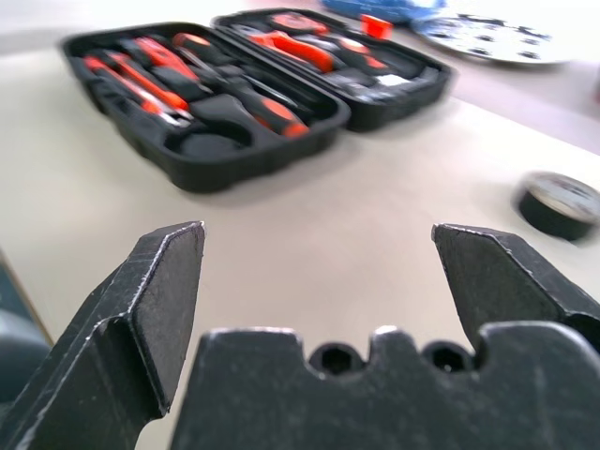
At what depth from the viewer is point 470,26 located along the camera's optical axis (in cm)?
52.0

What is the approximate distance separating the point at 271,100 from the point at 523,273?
24.0cm

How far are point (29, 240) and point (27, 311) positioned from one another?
36 millimetres

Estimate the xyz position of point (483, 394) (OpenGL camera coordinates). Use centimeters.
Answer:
(2.2, -2.0, -4.3)

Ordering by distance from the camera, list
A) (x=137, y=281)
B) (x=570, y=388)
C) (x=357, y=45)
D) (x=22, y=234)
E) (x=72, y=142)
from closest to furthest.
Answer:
(x=570, y=388), (x=137, y=281), (x=22, y=234), (x=72, y=142), (x=357, y=45)

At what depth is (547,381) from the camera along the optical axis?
0.044 meters

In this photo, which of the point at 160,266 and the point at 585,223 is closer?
the point at 160,266

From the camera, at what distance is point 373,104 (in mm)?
283

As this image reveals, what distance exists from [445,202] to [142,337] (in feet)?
0.688

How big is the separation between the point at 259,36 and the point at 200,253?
0.335m

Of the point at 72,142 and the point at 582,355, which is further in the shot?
the point at 72,142

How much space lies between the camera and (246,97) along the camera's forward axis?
0.280 meters

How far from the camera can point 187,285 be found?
86 millimetres

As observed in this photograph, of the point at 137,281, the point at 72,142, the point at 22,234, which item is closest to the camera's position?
the point at 137,281

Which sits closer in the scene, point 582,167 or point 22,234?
point 22,234

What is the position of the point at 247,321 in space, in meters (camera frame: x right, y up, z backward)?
(-0.021, -0.042, -0.157)

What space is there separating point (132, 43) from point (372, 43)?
0.783 feet

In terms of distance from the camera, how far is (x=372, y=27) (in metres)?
0.398

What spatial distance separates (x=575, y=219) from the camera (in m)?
0.212

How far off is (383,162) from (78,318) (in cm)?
23.0

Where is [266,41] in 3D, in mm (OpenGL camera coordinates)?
(-29, 181, -367)

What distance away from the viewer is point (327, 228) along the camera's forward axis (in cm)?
20.6

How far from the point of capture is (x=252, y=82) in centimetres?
31.4
